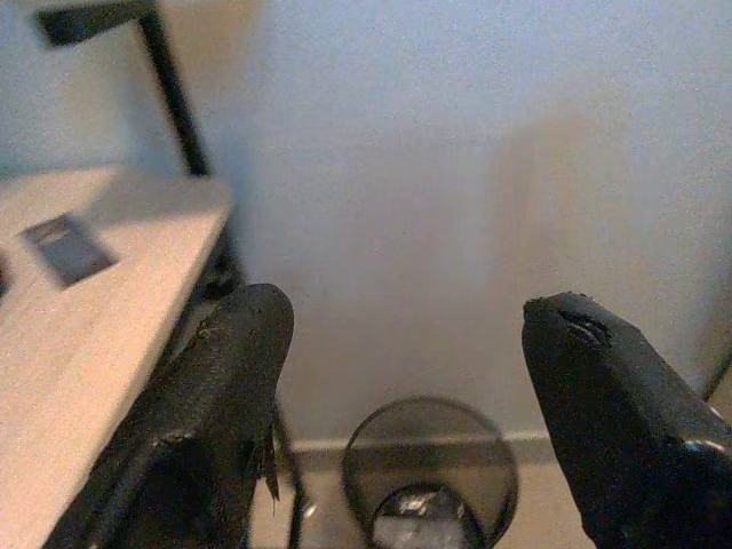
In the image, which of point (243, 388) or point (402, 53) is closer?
point (243, 388)

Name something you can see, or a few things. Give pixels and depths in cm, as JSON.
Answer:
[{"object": "bin", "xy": [432, 476], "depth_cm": 89.1}]

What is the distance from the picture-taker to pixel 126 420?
2.49 inches

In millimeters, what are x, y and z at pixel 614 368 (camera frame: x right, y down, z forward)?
(36, 13, 69)

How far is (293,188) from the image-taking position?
577mm

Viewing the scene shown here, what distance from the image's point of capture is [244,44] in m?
0.47

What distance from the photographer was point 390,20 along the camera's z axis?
0.47 meters

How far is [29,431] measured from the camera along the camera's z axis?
0.826 ft

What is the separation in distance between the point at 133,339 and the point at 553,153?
0.49 meters

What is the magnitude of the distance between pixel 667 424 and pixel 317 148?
52.5 centimetres

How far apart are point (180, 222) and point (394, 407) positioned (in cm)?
55.4

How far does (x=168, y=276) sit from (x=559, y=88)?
0.44 metres

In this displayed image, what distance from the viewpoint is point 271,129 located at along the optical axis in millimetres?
529

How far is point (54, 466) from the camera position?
0.24 metres

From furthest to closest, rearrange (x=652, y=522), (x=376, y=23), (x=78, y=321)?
(x=376, y=23), (x=78, y=321), (x=652, y=522)

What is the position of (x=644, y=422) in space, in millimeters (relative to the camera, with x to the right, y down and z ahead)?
(36, 19, 62)

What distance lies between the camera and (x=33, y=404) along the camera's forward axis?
0.27m

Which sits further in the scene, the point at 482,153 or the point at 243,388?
the point at 482,153
